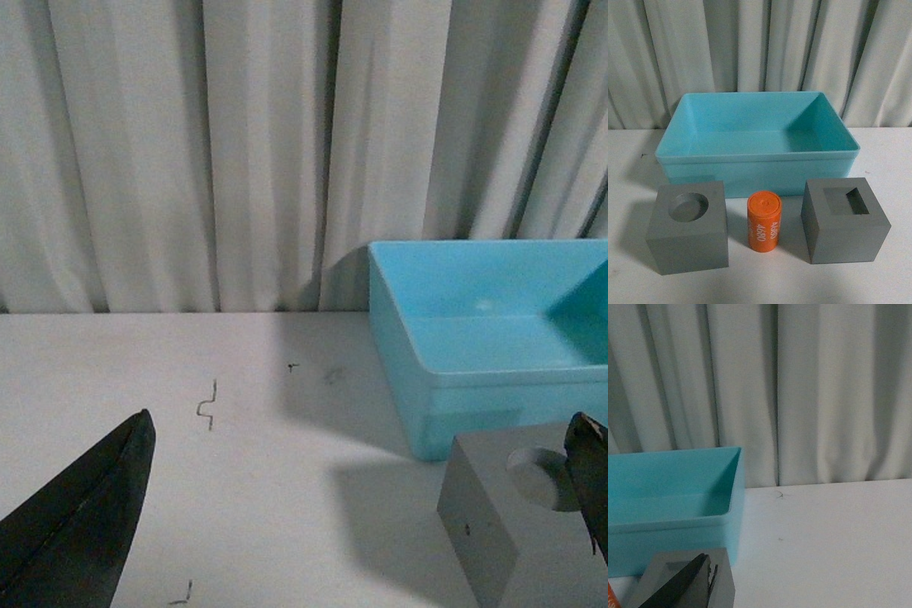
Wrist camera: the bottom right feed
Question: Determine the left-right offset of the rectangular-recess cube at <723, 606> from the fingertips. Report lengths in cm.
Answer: 9.1 centimetres to the left

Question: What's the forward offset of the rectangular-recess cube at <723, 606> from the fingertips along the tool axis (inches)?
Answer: 6.1 inches

